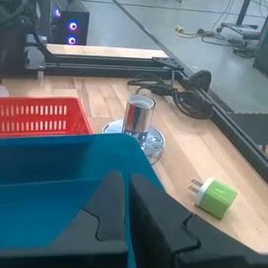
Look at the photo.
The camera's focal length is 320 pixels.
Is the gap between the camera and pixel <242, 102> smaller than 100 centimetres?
No
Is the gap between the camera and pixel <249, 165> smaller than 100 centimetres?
Yes
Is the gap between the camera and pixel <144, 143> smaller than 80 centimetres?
Yes
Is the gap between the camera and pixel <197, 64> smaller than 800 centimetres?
Yes
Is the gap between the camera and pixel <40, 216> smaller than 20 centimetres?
No
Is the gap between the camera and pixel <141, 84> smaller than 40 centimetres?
No
